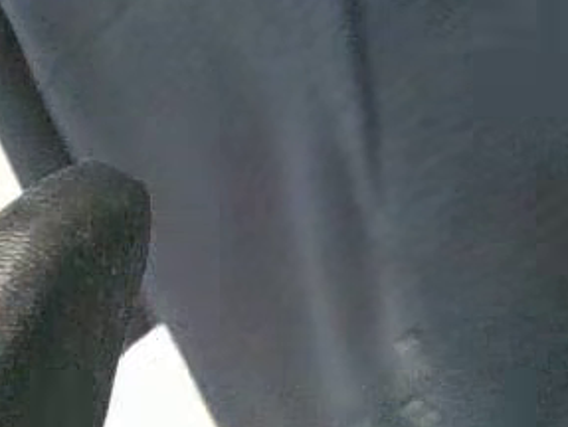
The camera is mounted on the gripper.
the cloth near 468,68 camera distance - 10.1 cm.
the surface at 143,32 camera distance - 18.6 cm.
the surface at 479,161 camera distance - 10.8 cm.
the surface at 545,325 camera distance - 11.7 cm.
